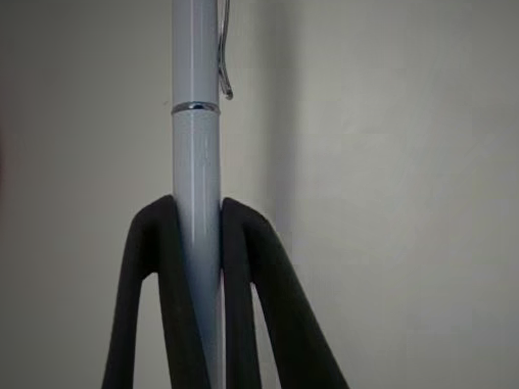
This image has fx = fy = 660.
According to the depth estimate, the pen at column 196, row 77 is 119 millimetres from the camera.
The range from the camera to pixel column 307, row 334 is 97 millimetres.
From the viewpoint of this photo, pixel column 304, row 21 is 196 millimetres away.
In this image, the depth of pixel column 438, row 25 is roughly 192 millimetres.
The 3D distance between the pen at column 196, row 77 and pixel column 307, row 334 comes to 50 millimetres.
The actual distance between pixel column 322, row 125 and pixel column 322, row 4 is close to 34 millimetres.
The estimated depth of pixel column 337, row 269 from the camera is 204 millimetres.
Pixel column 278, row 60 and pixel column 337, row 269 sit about 64 millimetres from each other.
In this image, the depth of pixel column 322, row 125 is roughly 199 millimetres.
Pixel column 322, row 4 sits 195 millimetres from the camera.
